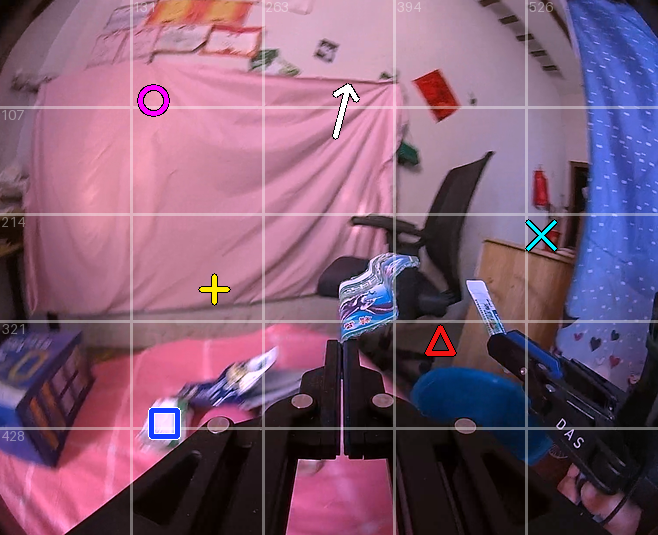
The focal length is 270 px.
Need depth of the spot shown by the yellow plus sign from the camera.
1119 millimeters
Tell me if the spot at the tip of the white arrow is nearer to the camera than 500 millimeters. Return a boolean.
False
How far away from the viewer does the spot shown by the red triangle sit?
1532 millimeters
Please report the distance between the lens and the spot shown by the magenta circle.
807 millimeters
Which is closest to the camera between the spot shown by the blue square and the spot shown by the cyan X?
The spot shown by the blue square
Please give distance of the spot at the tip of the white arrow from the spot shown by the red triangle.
1562 millimeters
